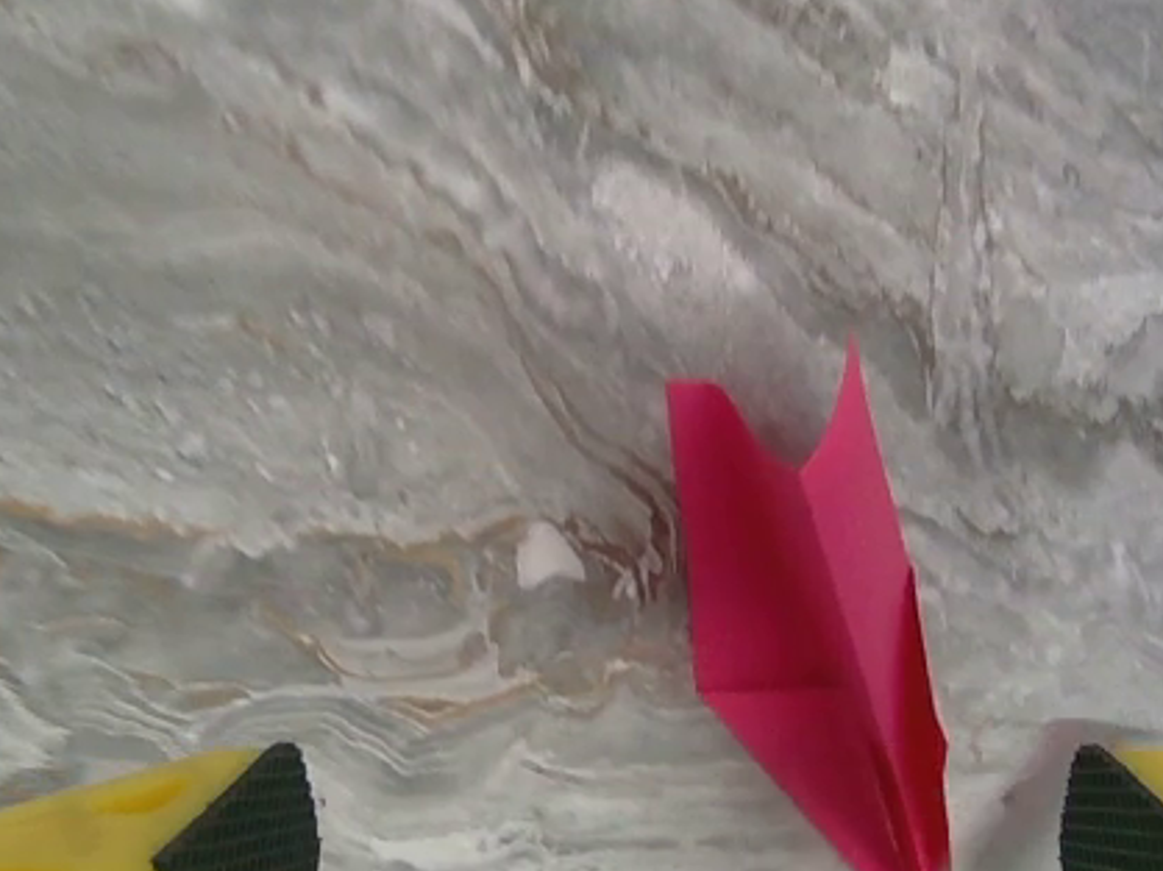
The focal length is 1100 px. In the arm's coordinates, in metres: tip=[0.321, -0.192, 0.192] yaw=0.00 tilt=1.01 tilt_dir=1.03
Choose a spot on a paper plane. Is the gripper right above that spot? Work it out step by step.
Paper plane: pixel (811, 616)
Spot straight below the gripper: (142, 809)
Gap right in the picture ~ 0.178 m
Gap up in the picture ~ 0.058 m
Picture right, in the arm's axes = (cos(yaw), sin(yaw)) = (cos(0.00), sin(0.00)) = (1.000, 0.000)
Picture up, in the arm's axes = (-sin(yaw), cos(yaw)) = (0.000, 1.000)
Move = gap right * picture right + gap up * picture up = 0.178 * (1.000, 0.000) + 0.058 * (0.000, 1.000) = (0.178, 0.058) m
Goal = tip + move = (0.321, -0.192) + (0.178, 0.058) = (0.499, -0.134) m
Distance to move = sqrt(0.178**2 + 0.058**2) = 0.187 m
Lined up (within 0.02 m)? 0.187 >= 0.02, so no
